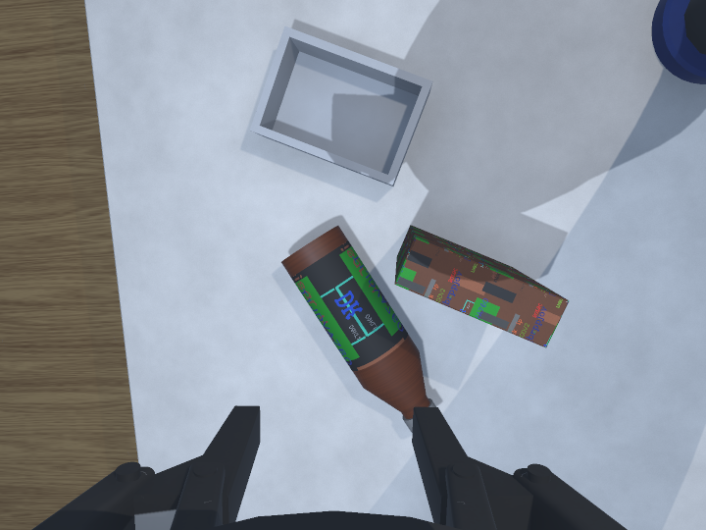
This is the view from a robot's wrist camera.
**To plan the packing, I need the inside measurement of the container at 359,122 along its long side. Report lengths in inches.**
About 4.3 inches.

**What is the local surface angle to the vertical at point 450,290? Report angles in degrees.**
About 90 degrees.

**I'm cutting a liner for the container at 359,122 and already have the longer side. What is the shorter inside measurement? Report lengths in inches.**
About 2.8 inches.

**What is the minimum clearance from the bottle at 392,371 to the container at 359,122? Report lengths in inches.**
About 1.8 inches.

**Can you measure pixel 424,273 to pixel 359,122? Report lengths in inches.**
About 7.3 inches.

